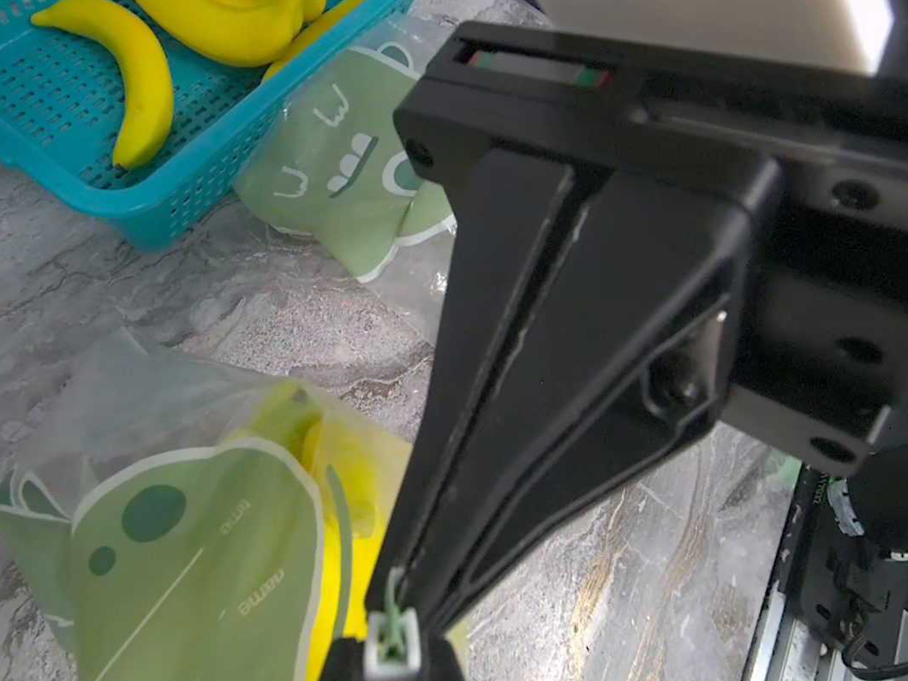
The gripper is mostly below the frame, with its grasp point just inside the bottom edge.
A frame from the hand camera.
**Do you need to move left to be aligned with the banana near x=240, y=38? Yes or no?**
yes

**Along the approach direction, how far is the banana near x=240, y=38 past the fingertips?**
0.405m

